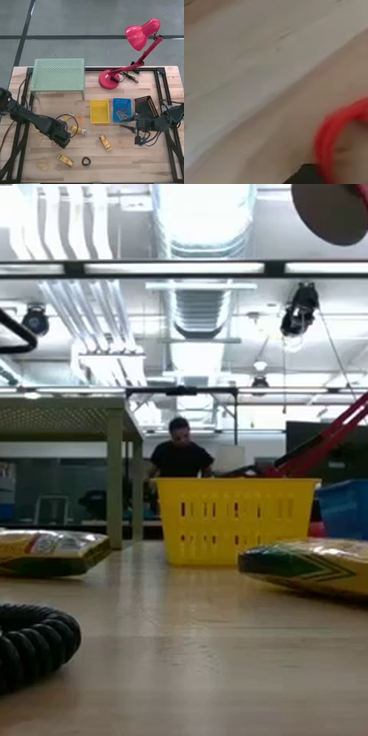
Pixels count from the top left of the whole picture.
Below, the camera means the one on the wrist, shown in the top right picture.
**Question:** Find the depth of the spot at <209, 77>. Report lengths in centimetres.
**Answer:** Roughly 9.3 centimetres

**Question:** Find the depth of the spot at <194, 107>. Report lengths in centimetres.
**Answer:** Roughly 9.6 centimetres

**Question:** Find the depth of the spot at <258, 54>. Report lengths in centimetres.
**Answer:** Roughly 9.1 centimetres

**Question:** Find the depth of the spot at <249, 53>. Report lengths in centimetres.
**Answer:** Roughly 9.1 centimetres

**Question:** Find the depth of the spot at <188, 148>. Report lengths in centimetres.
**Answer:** Roughly 10.0 centimetres

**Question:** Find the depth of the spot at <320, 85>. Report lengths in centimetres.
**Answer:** Roughly 9.3 centimetres

